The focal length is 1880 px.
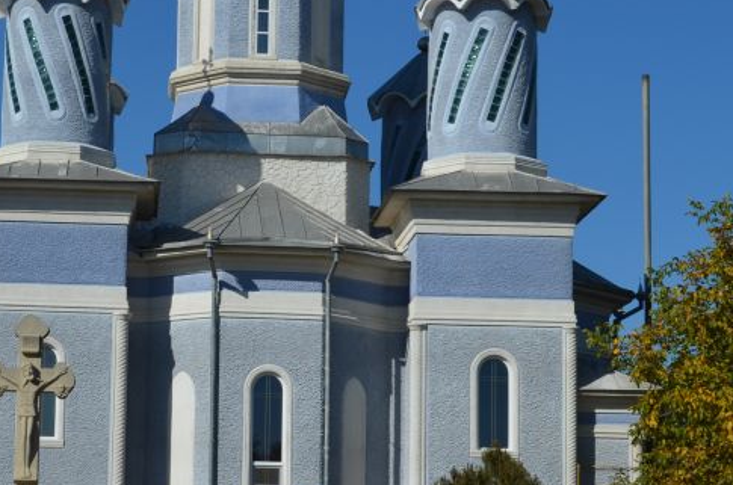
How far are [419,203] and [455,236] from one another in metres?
0.68

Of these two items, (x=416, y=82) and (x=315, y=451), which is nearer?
(x=315, y=451)

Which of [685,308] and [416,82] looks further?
[416,82]

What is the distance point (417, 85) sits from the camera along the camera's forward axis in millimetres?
31950

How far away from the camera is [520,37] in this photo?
27502mm

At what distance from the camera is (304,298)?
25.3m

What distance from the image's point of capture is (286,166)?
28092 mm

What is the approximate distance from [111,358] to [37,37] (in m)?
5.21

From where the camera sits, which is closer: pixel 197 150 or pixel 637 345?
pixel 637 345

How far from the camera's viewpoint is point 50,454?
2489cm

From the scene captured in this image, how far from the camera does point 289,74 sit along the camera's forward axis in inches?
1124

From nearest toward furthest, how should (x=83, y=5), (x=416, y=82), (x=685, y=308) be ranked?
(x=685, y=308), (x=83, y=5), (x=416, y=82)

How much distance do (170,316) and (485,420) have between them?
14.9 ft

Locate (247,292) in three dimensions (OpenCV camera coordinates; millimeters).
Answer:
(-1613, 674, 25331)

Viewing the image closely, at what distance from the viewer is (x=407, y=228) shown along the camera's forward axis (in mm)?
26378

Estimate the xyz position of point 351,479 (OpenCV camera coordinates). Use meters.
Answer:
(-0.21, 3.19, 25.33)

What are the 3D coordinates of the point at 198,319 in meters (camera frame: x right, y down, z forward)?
(-2.28, 1.05, 25.46)

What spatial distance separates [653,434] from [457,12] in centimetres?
750

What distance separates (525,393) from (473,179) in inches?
125

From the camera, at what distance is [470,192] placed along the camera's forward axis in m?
25.8

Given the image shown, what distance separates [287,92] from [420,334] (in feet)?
16.3

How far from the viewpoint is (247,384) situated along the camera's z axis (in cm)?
2501

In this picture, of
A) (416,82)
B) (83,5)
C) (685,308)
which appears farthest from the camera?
(416,82)
